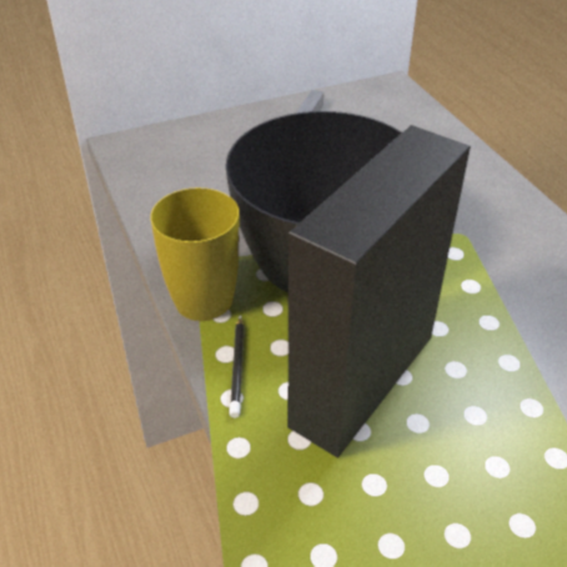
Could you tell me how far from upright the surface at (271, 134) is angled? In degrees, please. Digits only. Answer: 5
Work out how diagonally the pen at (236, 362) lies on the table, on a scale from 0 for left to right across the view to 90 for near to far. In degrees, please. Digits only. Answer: 90
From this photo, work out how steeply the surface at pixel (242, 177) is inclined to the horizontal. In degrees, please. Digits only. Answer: 79
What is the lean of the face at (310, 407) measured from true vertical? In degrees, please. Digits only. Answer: 0
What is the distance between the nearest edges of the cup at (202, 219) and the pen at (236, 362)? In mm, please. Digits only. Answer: 17
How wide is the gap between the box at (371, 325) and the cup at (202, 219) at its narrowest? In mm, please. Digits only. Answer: 130
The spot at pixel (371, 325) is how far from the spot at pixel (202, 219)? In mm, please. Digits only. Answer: 273
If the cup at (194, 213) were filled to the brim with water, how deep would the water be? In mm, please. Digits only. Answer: 116
